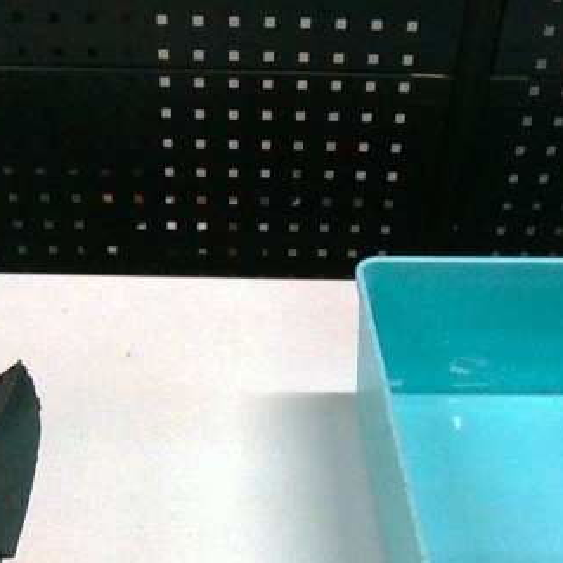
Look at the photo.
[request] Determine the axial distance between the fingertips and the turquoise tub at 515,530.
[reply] roughly 0.149 meters
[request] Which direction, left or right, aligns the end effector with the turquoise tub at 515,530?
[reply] right
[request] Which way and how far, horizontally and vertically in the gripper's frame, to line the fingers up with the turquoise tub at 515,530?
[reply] 0.114 meters right / 0.236 meters down
